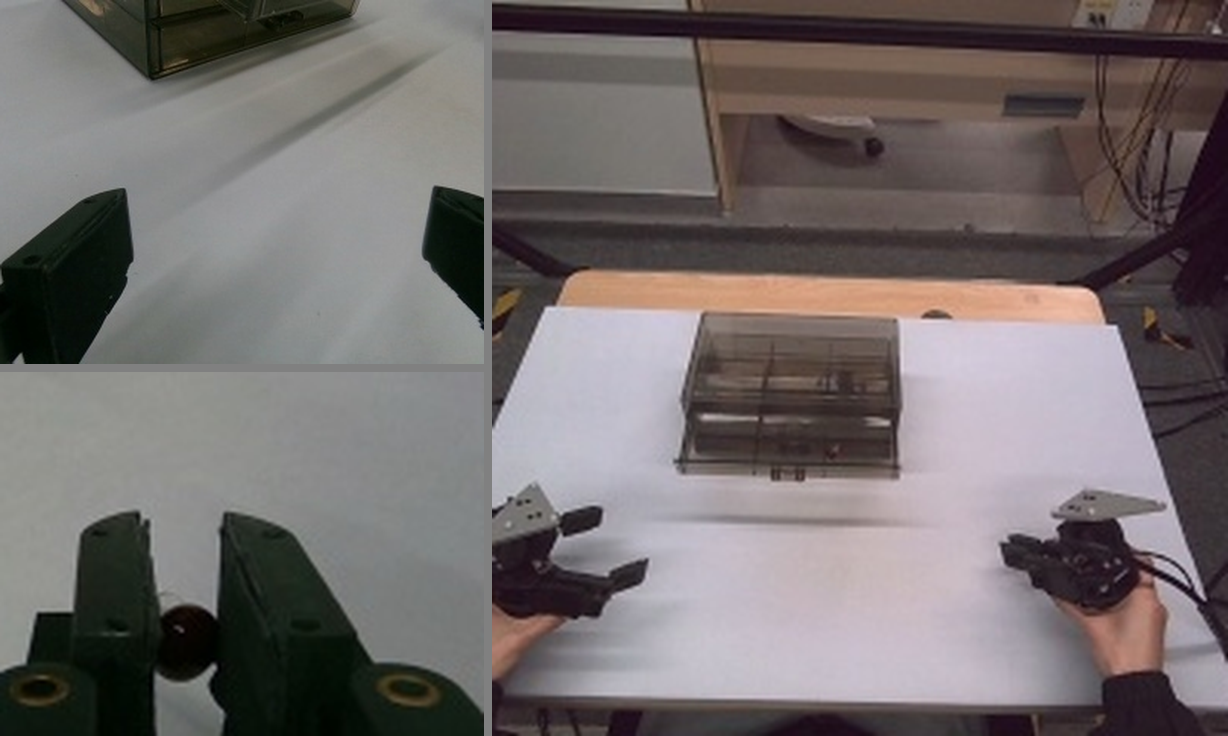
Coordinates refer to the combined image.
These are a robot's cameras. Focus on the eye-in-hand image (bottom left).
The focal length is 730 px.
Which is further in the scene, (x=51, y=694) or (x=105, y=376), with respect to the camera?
(x=105, y=376)

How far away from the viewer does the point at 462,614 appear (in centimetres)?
14.0

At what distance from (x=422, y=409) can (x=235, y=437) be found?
3.9 centimetres

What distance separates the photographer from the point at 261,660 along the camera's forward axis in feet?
0.247

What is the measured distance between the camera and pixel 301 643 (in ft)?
0.232

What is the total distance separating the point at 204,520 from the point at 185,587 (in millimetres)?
18

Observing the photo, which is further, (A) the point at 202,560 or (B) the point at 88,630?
(A) the point at 202,560

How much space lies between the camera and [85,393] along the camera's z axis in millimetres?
166

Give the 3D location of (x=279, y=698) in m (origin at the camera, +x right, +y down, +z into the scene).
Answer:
(0.003, 0.014, 0.072)

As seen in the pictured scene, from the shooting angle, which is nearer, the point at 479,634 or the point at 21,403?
the point at 479,634

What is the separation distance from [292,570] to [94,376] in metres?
0.103

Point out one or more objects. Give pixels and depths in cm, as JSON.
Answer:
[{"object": "small dark red bead", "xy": [182, 640], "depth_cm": 8.8}]

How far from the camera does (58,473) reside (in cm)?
15.6

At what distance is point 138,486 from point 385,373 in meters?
0.060

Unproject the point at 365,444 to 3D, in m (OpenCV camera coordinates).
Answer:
(0.025, -0.023, 0.157)

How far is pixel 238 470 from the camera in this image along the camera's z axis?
0.155 meters

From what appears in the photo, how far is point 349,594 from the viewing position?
5.59 inches

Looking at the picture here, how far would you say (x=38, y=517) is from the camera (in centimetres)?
15.1
